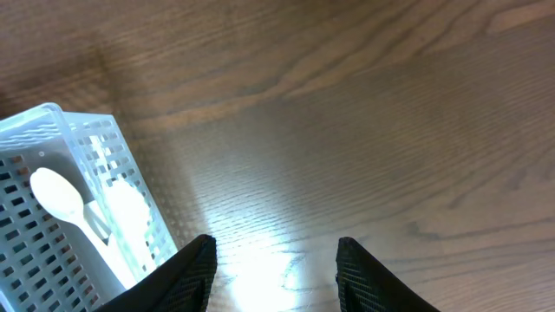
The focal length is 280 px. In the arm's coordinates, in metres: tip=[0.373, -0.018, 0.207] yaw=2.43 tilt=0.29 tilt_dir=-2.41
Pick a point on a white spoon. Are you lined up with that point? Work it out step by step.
White spoon: at (58, 198)
Going straight down, the gripper lands at: (268, 158)
Gap right in the picture: about -0.221 m
Gap up in the picture: about -0.040 m
Picture right, in the arm's axes = (cos(yaw), sin(yaw)) = (cos(2.43), sin(2.43)) = (-0.757, 0.653)
Picture up, in the arm's axes = (-sin(yaw), cos(yaw)) = (-0.653, -0.757)
Move = gap right * picture right + gap up * picture up = -0.221 * (-0.757, 0.653) + (-0.040) * (-0.653, -0.757) = (0.193, -0.114) m
New position = tip + move = (0.373, -0.018) + (0.193, -0.114) = (0.566, -0.132) m
Length of the move = sqrt(0.193^2 + (-0.114)^2) = 0.224 m
Lined up (within 0.02 m)? 0.224 >= 0.02, so no
